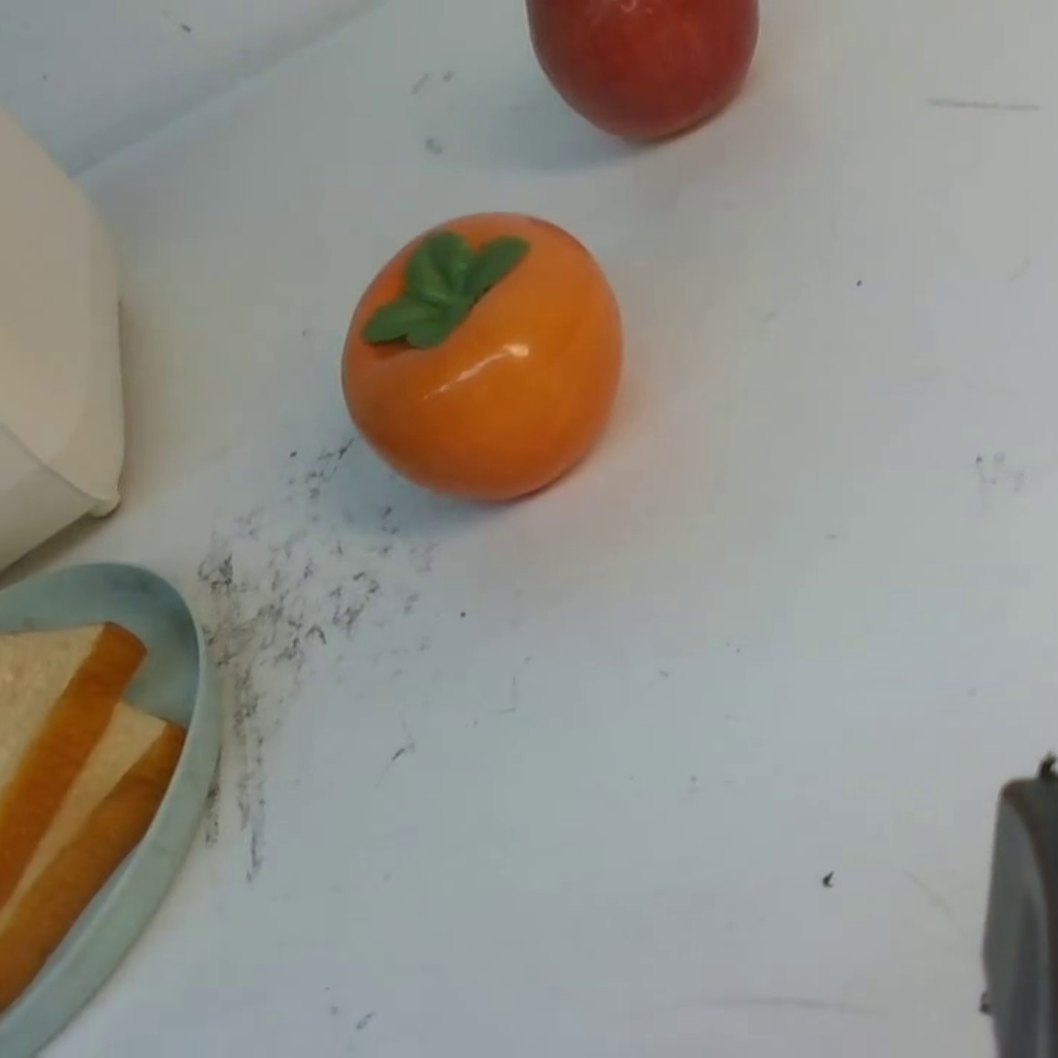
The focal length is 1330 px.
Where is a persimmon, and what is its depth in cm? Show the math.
Position in the image: (482, 350)
Edges: (446, 492), (522, 215)
Apparent span = sqrt((522 - 446)^2 + (492 - 215)^2) = 287 px
Real span ≈ 8.3 cm
Depth = focal length * real span / apparent span = 1330 * 8.3 / 287 = 38.5 cm
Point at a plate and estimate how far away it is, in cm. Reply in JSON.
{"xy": [71, 597], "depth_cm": 45.6}
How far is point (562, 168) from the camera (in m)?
0.529
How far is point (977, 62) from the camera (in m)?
0.436
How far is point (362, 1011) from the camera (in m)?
0.306
